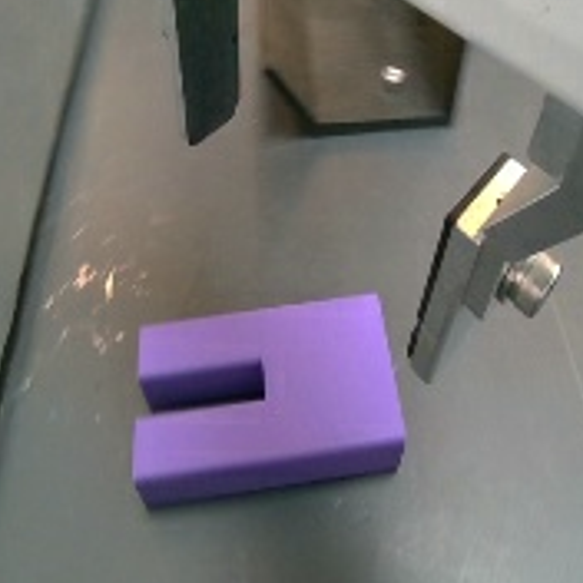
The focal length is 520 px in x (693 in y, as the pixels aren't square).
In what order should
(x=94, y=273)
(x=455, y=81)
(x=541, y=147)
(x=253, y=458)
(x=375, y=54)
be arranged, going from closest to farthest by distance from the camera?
(x=541, y=147) → (x=253, y=458) → (x=94, y=273) → (x=455, y=81) → (x=375, y=54)

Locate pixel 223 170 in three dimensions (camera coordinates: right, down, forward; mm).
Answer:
(-37, -50, 286)

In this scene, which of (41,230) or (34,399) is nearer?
(34,399)

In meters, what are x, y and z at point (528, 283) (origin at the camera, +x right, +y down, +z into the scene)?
(0.048, -0.001, 0.107)

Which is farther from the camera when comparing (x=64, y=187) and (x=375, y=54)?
(x=375, y=54)

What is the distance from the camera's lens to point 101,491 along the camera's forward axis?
0.659ft

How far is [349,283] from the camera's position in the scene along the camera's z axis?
0.813ft

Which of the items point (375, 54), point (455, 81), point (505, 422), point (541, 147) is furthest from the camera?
point (375, 54)

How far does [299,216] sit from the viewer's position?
26.9 cm

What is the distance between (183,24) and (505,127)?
0.215 m

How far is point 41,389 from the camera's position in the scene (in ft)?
0.733

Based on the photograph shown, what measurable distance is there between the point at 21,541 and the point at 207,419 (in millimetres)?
80

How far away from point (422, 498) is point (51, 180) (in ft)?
0.756

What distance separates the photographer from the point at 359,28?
0.334m

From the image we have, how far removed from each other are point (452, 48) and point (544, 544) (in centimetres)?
18.8

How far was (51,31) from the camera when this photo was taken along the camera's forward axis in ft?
1.044

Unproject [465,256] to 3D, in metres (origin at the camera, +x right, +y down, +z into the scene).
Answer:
(0.036, -0.005, 0.109)

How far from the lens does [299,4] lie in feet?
1.104

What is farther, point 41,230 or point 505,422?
point 41,230

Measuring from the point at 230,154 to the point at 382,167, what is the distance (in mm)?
84

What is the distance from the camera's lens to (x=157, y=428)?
191 mm

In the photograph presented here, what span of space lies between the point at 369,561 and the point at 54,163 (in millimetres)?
233

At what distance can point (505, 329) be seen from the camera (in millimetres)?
234
